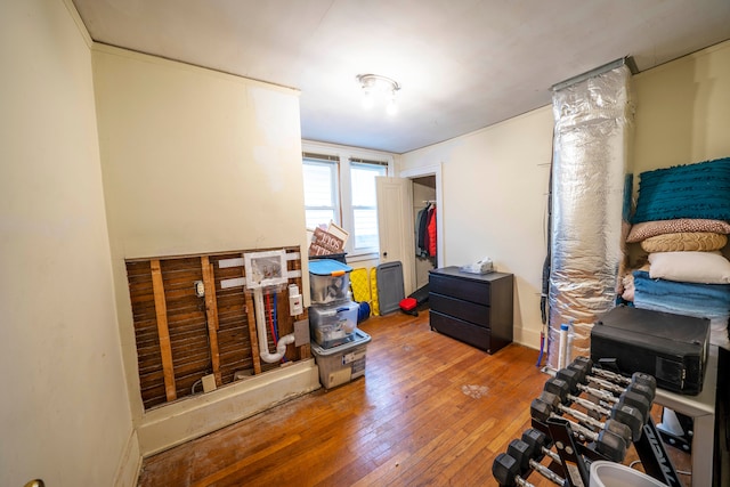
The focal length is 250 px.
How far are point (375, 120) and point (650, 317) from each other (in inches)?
102

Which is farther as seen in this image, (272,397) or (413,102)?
(413,102)

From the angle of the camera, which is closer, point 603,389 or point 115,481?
point 603,389

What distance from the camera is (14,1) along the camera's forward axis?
807 millimetres

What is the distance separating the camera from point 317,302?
219 cm

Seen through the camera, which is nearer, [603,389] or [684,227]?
[603,389]

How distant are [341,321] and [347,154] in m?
2.44

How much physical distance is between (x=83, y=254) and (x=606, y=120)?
322 centimetres

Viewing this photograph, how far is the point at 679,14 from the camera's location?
53.6 inches

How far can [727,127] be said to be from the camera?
1599 mm

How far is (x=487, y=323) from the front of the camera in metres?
2.57

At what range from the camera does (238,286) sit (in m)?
1.85

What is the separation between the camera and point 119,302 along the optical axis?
149 cm

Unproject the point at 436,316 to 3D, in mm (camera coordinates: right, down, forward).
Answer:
(880, 901, 3105)

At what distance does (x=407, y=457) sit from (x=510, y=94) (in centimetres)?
284

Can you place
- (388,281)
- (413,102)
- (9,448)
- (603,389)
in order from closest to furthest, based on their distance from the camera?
(9,448)
(603,389)
(413,102)
(388,281)

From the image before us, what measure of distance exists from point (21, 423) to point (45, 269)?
18.7 inches

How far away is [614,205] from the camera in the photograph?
178 cm

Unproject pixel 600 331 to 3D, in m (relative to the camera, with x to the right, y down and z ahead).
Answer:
(1.04, 0.39, 1.11)

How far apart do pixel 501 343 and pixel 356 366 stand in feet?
5.25

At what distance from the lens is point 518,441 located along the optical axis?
2.43ft

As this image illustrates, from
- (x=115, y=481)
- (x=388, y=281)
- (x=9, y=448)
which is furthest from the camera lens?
(x=388, y=281)

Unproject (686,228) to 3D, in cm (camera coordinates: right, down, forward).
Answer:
(200, -9, 156)
